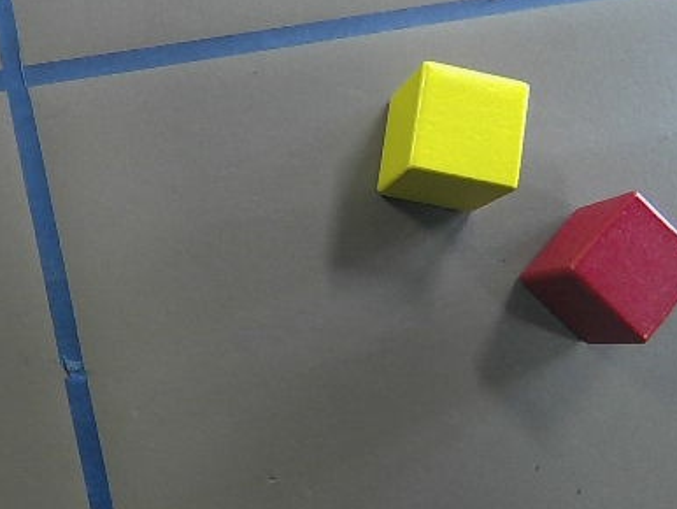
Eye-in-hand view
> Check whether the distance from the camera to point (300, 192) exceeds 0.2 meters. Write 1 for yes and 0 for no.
1
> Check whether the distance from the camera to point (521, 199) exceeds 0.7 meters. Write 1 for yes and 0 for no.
0
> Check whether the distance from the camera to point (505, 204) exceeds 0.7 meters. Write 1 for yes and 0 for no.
0
